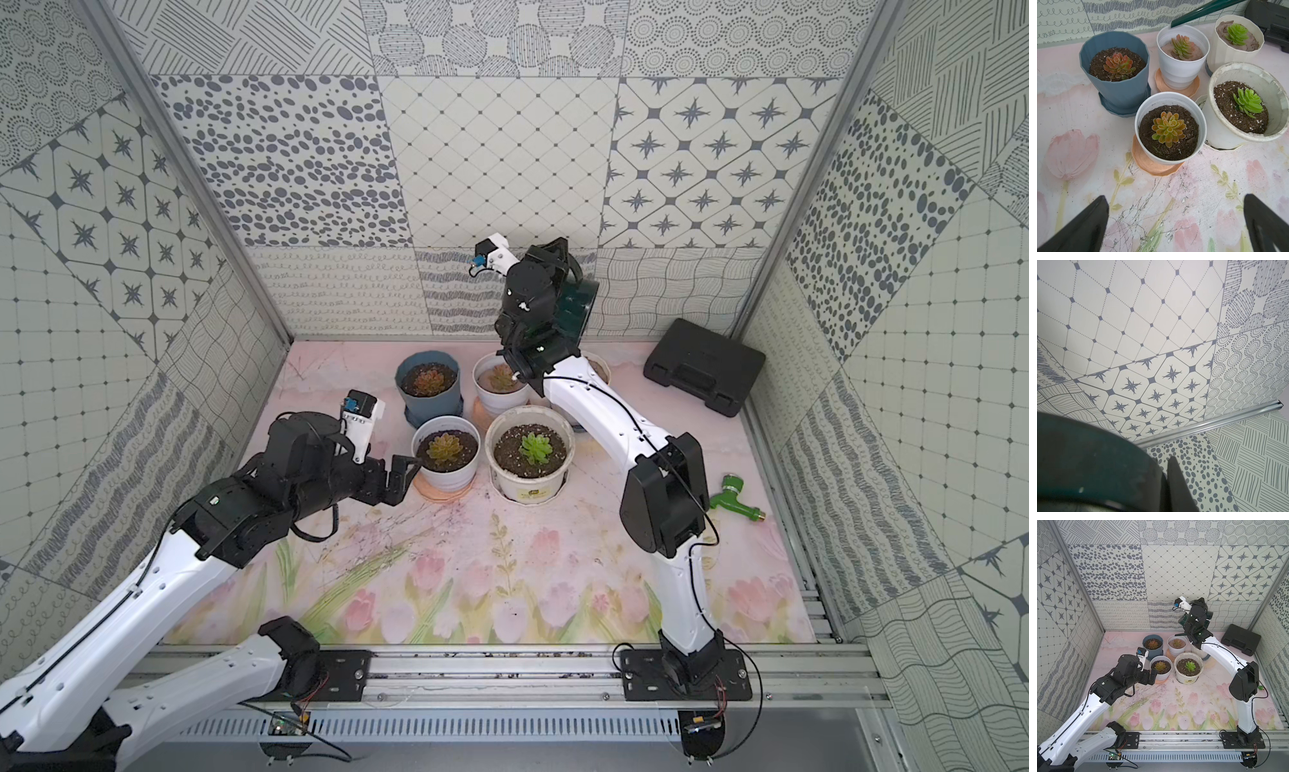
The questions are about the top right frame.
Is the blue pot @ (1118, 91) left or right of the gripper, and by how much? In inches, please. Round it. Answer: That's 5 inches left.
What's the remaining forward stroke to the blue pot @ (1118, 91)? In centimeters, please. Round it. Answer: Estimated 22 centimeters.
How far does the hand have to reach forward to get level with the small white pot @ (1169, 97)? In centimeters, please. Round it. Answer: 22 centimeters ahead.
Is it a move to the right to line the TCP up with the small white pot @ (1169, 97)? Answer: nope
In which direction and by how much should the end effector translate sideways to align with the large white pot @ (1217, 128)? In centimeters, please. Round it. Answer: Best guess: 8 centimeters right.
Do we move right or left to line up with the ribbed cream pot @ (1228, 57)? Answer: Right for the ribbed cream pot @ (1228, 57).
